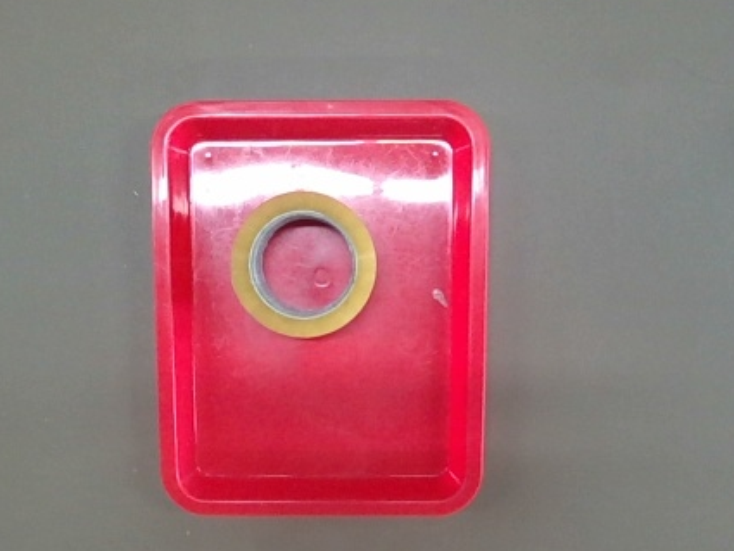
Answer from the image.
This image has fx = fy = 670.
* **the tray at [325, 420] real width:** 26.4 centimetres
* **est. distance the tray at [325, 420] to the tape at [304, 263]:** 13.5 centimetres
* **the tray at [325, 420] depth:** 57.3 centimetres
